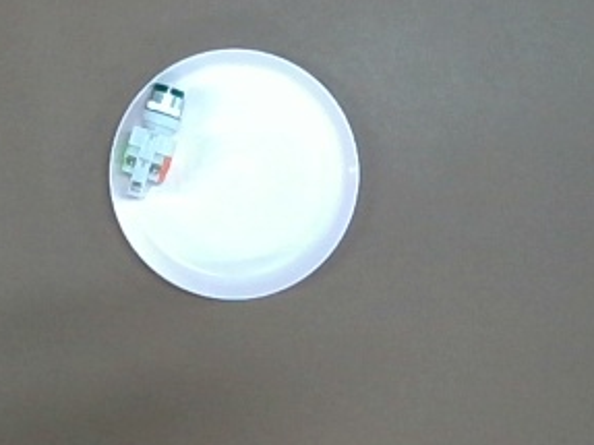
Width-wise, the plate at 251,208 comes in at 0.184 m.
